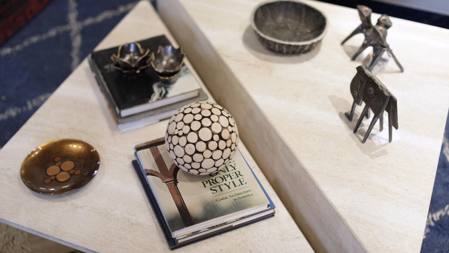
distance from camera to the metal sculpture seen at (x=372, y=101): 1.18 m
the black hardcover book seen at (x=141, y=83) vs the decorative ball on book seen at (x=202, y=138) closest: the decorative ball on book
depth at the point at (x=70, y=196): 1.20 m
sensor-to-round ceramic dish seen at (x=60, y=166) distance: 1.24 m
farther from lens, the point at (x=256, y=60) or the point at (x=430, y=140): the point at (x=256, y=60)
